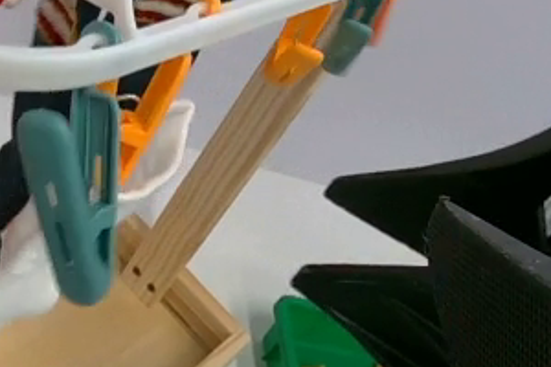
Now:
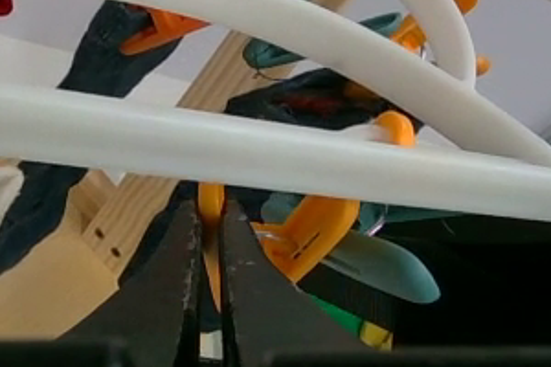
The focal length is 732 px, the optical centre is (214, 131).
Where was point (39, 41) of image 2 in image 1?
hidden
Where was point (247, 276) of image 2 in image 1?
on the gripper
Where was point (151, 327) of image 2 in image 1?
on the gripper
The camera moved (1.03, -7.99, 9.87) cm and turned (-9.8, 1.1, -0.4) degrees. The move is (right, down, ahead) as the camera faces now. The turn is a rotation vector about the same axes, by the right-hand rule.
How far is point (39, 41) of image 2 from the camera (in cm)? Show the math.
Same point in image 1: hidden, so can't triangulate
Depth by eye ≈ 78.0 cm
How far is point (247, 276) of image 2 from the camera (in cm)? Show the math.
Same point in image 1: it moves with the camera, so can't triangulate
Depth by eye ≈ 10.6 cm
